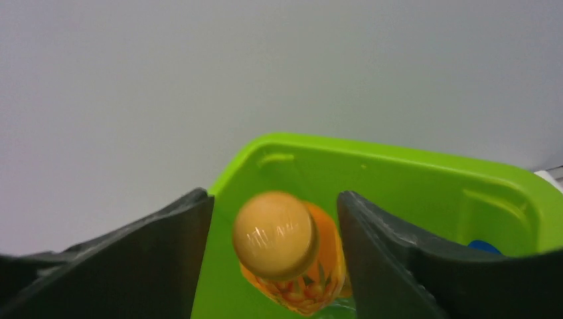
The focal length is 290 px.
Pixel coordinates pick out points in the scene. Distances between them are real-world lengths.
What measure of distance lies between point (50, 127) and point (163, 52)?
22.1 centimetres

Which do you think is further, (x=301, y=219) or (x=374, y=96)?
(x=374, y=96)

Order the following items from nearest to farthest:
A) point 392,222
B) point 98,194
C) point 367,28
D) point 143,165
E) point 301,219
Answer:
point 392,222, point 301,219, point 367,28, point 143,165, point 98,194

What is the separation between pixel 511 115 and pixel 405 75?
0.211 metres

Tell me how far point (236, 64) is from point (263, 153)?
123 mm

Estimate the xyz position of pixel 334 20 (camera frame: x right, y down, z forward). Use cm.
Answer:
(6.5, -16.3, 33.9)

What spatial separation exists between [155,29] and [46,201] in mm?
413

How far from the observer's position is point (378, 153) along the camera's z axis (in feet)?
0.865

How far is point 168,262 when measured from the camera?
0.267 ft

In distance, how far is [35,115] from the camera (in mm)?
403

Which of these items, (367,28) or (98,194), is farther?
(98,194)

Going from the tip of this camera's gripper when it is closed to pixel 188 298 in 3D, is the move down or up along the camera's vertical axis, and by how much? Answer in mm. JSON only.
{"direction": "down", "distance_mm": 31}

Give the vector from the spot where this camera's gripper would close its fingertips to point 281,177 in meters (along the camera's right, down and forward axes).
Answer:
(0.005, 0.005, 0.221)

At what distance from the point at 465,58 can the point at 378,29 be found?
137 mm

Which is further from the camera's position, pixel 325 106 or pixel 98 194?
pixel 98 194

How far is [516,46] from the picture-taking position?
375 millimetres

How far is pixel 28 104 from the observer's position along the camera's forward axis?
0.391m

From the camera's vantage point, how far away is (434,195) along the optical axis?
0.256 m

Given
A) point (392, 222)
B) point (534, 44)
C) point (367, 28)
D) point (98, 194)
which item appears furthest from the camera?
point (98, 194)

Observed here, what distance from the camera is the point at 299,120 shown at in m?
0.436

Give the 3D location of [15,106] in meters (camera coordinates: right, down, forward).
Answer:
(-0.362, -0.073, 0.390)

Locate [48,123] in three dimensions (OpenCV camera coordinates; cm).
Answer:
(-33.6, -5.2, 41.3)

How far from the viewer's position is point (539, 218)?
0.183 metres

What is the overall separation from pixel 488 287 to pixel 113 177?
555 mm

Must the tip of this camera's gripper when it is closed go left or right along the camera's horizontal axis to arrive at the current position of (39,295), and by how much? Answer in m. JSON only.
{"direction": "left", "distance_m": 0.032}

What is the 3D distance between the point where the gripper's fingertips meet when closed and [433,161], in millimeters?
158

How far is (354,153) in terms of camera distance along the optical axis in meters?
0.277
